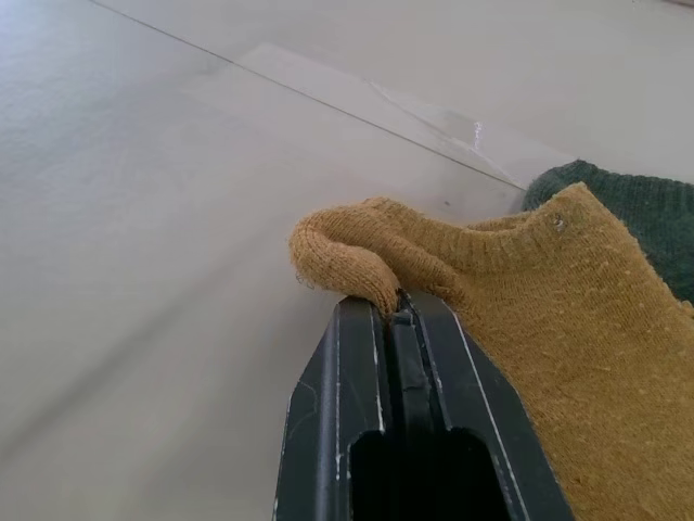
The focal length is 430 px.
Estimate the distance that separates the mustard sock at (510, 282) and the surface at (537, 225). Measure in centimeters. 1.5
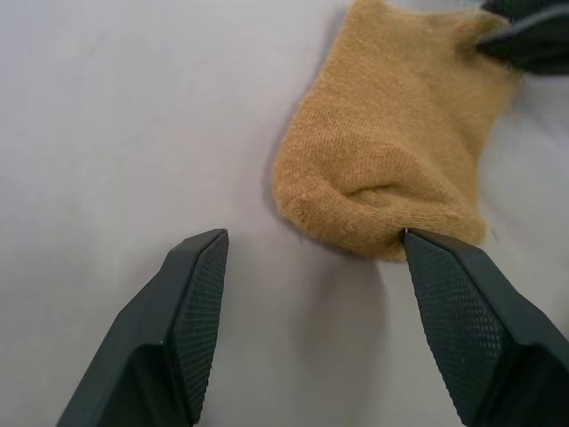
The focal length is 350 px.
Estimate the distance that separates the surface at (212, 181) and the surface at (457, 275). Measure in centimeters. 7.8
